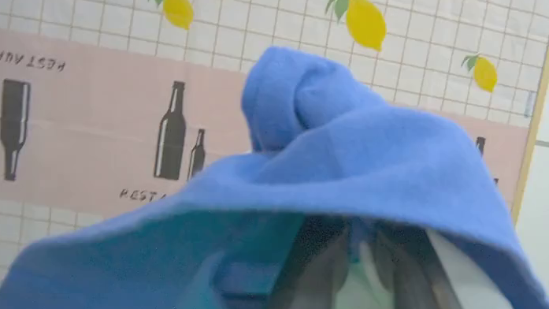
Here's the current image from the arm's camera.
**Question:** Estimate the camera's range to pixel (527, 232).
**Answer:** ~890 mm

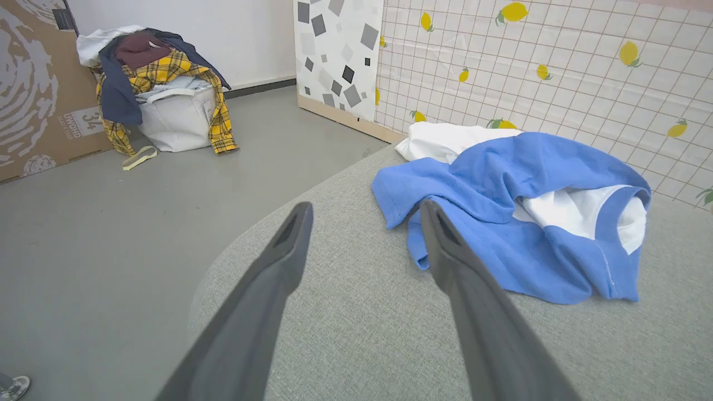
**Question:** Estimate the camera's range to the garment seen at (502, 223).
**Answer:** ~273 mm

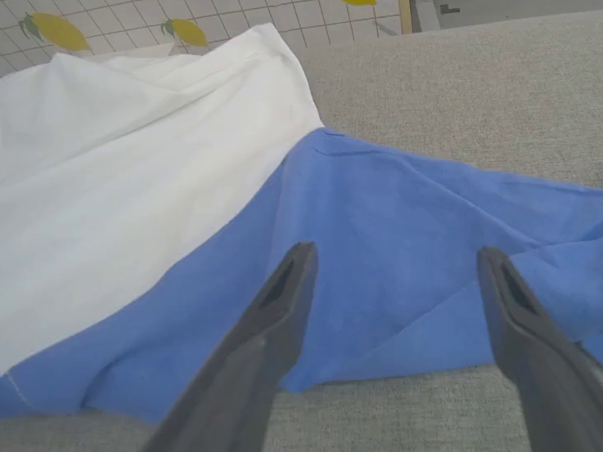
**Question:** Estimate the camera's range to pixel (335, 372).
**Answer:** ~150 mm

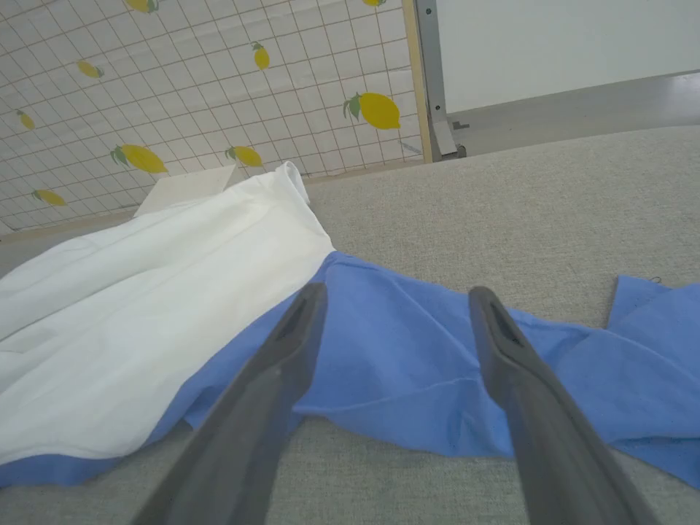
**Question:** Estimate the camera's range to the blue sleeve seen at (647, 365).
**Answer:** ~143 mm

